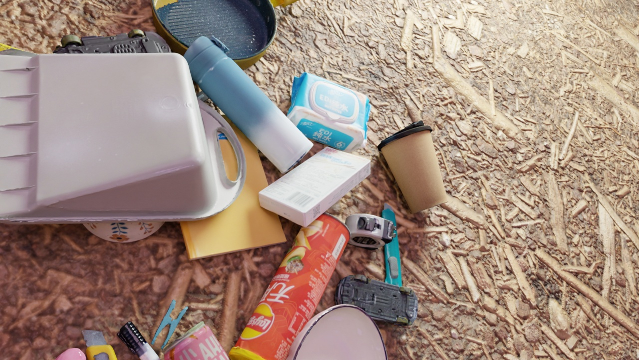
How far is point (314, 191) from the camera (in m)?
0.64
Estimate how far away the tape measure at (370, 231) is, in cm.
66.8
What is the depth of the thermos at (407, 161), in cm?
74.7
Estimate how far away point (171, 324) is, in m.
0.53
